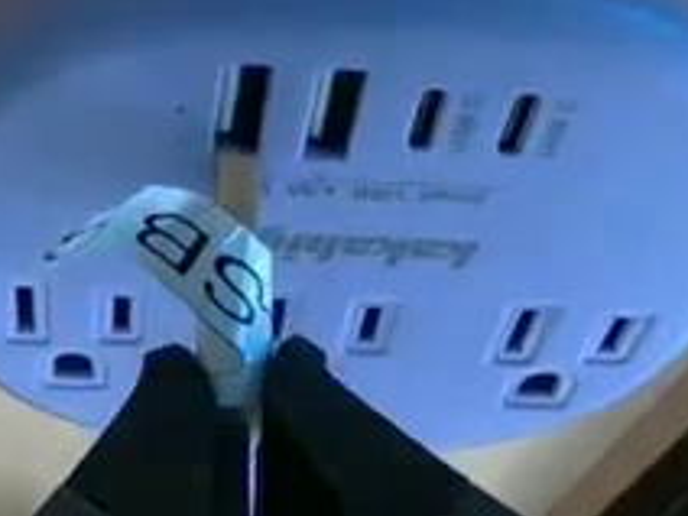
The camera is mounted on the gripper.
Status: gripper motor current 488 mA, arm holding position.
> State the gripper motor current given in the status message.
The gripper motor current is 488 mA.
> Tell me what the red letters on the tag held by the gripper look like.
The letters on the tag are black, not red, and look like an S and a B.
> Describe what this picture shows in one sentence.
A dark gripper holds a pale strip with a lettered tag in front of a rounded power hub that has AC outlets and USB ports.
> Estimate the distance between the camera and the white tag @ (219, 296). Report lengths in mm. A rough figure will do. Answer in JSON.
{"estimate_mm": 100}
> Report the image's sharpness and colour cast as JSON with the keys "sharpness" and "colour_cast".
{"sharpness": "blurry", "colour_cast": "bluish"}
